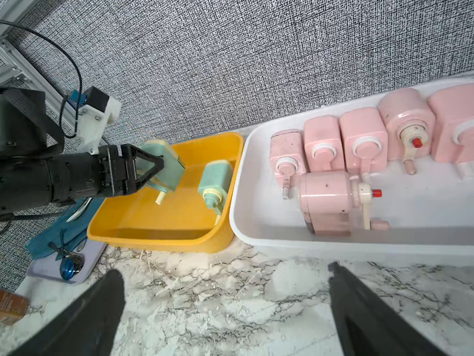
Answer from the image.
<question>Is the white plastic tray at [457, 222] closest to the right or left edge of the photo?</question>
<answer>right</answer>
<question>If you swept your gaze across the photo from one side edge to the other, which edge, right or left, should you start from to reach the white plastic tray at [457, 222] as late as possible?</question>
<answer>left</answer>
